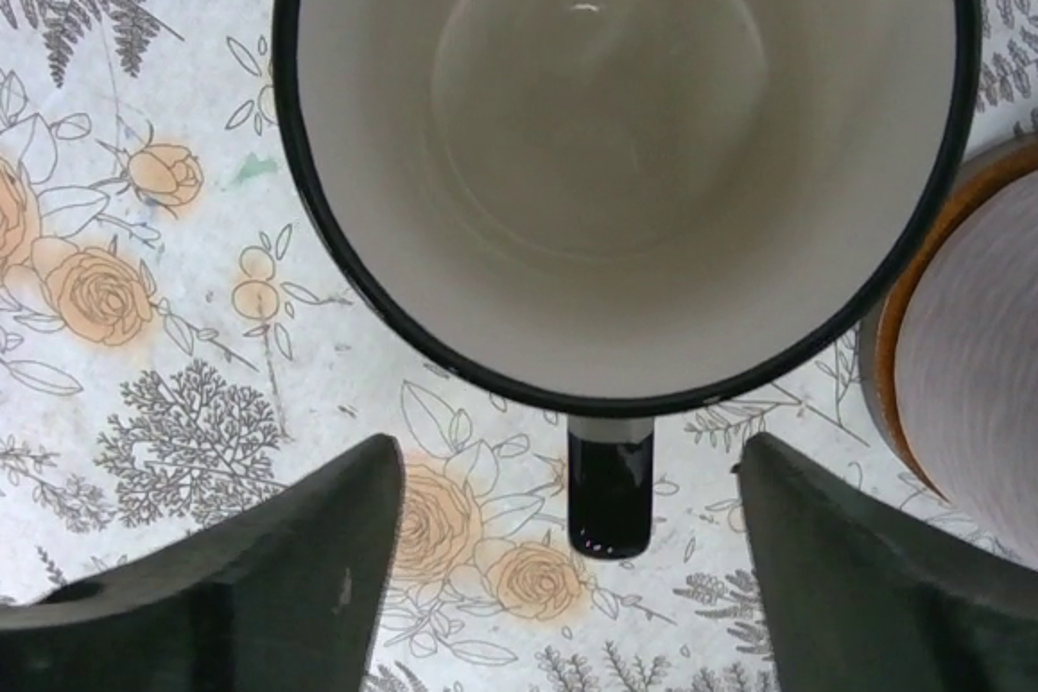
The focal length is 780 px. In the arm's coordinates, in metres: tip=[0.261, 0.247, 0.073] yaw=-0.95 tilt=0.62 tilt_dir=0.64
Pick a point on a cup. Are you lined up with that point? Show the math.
Cup: pixel (626, 112)
Where the gripper would land if lowered straight down: (569, 450)
Offset right in the image ≈ 0.013 m
Offset up in the image ≈ 0.065 m
Image right, in the arm's axes = (cos(yaw), sin(yaw)) = (cos(-0.95), sin(-0.95)) = (0.582, -0.813)
Image up, in the arm's axes = (-sin(yaw), cos(yaw)) = (0.813, 0.582)
Move = offset right * image right + offset up * image up = 0.013 * (0.582, -0.813) + 0.065 * (0.813, 0.582) = (0.060, 0.027) m
Target = tip + move = (0.261, 0.247) + (0.060, 0.027) = (0.321, 0.274) m
Distance to move = sqrt(0.060^2 + 0.027^2) = 0.066 m
Lined up (within 0.02 m)? 0.066 >= 0.02, so no
